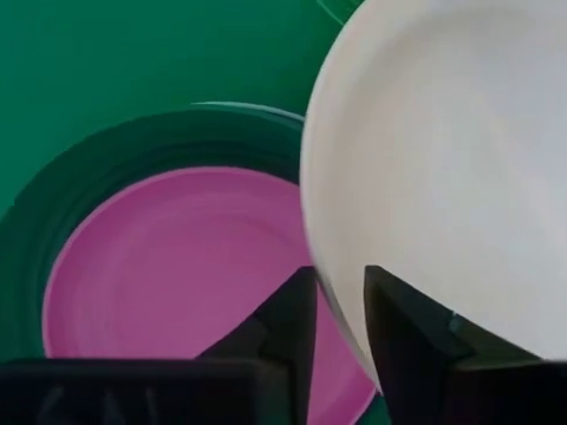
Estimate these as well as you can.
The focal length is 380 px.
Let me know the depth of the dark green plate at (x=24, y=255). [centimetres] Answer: about 21.3 cm
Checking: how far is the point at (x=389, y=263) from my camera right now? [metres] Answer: about 0.127 m
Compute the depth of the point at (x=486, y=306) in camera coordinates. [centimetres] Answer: about 13.4 cm
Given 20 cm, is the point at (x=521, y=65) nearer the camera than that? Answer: yes
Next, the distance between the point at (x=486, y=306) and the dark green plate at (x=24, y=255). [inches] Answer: about 9.0 in
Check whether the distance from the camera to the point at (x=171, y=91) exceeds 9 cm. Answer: yes
